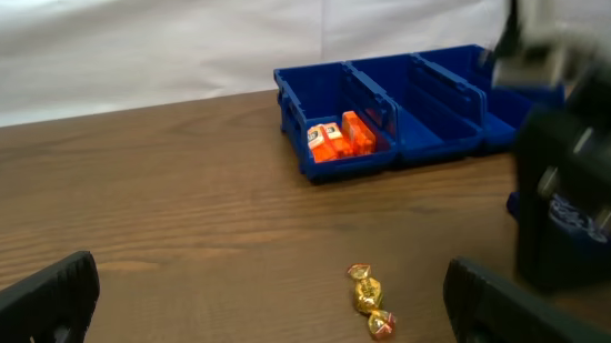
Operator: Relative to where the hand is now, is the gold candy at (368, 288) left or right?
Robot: Looks like right.
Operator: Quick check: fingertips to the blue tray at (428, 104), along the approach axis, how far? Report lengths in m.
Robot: Approx. 0.382 m.
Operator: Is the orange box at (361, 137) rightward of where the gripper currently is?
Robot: Yes.
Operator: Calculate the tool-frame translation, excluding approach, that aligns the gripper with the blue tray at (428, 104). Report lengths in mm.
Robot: To center the blue tray at (428, 104) on the tool axis, the gripper moves 190 mm right and 89 mm down.
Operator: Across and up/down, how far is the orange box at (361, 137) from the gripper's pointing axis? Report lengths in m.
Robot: The gripper should go 0.091 m right and 0.099 m down.
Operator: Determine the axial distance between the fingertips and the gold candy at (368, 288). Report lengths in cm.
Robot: Around 12.5 cm to go.
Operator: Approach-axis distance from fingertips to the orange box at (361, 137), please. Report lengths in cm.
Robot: Roughly 30.1 cm.
